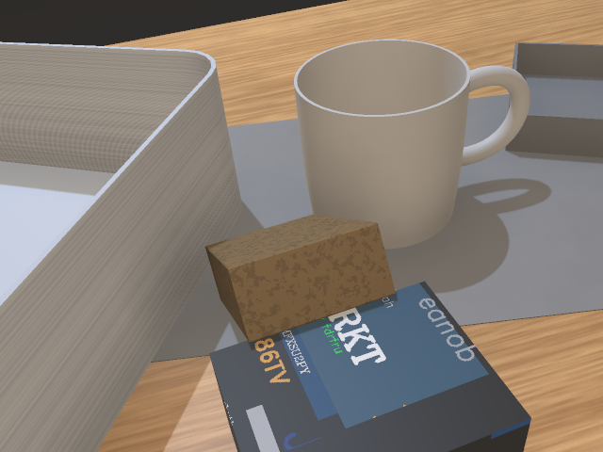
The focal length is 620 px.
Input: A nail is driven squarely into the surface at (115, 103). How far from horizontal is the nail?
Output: 0°
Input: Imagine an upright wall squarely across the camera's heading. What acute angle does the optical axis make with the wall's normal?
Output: 38°
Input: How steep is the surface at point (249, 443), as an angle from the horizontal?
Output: 0°
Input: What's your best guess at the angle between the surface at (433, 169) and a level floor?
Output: 89°
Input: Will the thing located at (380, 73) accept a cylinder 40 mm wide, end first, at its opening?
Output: yes
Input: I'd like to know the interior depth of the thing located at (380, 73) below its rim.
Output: 74 mm
